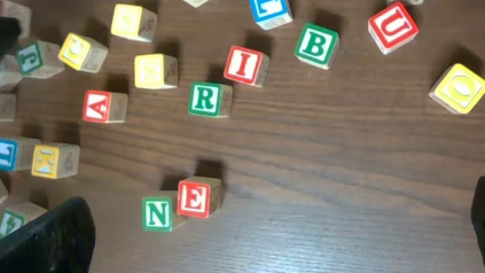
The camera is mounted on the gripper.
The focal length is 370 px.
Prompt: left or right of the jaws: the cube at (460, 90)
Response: Right

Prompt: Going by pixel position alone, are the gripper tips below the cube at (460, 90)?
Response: Yes

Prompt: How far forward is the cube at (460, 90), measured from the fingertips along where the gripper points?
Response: 189 mm

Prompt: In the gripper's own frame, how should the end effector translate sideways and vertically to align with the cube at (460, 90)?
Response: 145 mm right, then 53 mm down

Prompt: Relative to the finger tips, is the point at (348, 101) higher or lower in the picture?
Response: Higher

